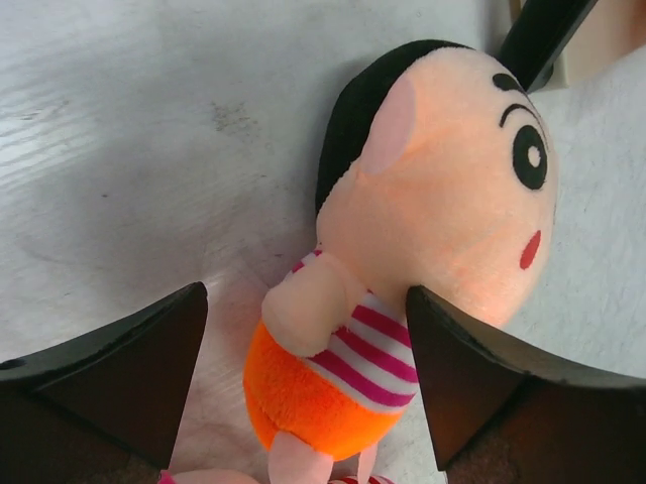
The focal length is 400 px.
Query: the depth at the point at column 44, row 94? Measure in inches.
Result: 5.3
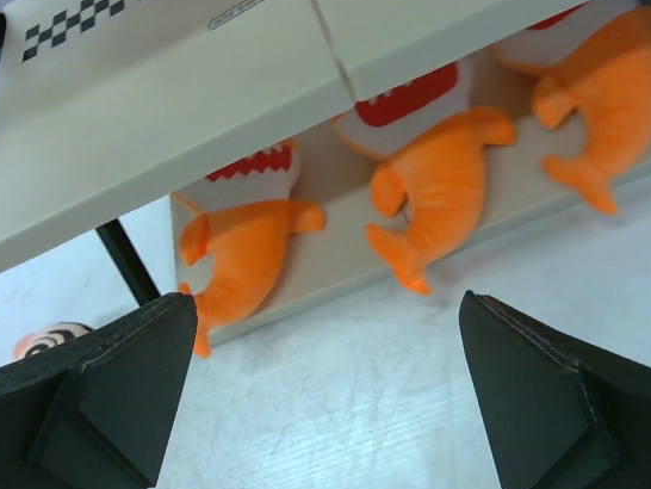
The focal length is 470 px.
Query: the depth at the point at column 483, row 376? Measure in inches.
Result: 5.2
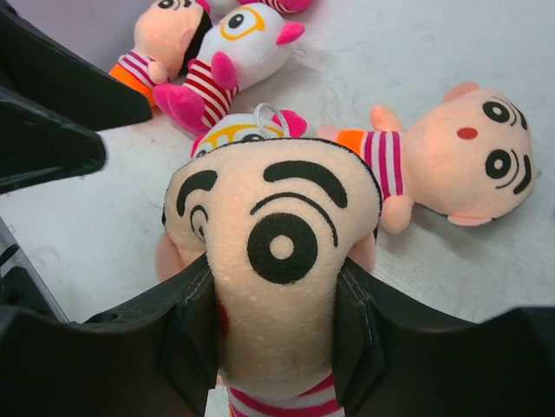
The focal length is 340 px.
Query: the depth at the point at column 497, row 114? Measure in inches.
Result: 10.3
